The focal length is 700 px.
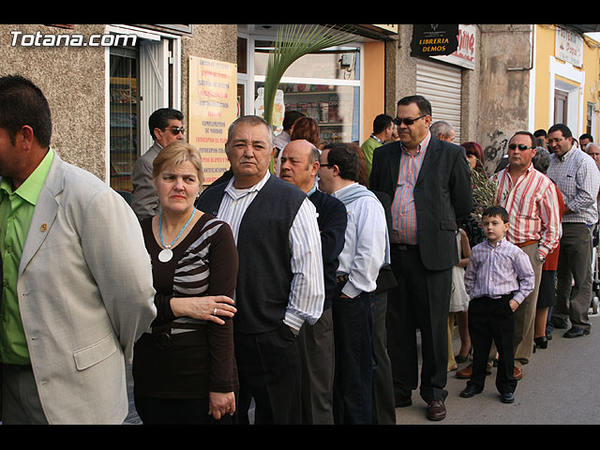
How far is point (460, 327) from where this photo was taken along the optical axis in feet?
22.6

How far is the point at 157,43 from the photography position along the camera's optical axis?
8.01 metres

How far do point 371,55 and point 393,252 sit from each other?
26.0ft

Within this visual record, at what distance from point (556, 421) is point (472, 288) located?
4.15 feet

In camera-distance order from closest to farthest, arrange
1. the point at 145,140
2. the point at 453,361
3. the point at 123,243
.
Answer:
the point at 123,243 → the point at 453,361 → the point at 145,140

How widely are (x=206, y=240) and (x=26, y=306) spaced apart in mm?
889

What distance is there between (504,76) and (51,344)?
16.0 meters

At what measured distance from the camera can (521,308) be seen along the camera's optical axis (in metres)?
6.47

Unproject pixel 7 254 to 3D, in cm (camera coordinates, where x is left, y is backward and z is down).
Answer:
(100, -240, 10)

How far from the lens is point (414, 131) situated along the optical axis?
5355 millimetres

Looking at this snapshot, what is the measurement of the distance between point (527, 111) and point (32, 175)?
16.1m

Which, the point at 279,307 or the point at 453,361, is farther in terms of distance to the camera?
the point at 453,361

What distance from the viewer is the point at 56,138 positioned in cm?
678

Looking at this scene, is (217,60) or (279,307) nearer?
(279,307)

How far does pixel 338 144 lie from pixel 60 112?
11.3 feet

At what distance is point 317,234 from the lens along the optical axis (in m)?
3.56

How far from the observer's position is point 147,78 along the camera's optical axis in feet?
26.5

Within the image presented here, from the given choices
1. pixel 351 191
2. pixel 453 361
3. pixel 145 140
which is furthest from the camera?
pixel 145 140

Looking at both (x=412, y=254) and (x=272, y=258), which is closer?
(x=272, y=258)

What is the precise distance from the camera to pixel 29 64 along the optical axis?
6.48 meters

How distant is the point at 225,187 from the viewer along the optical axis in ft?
12.2

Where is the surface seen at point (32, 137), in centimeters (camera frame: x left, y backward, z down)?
(92, -240, -30)

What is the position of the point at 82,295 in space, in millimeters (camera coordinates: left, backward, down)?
(756, -2438, 247)
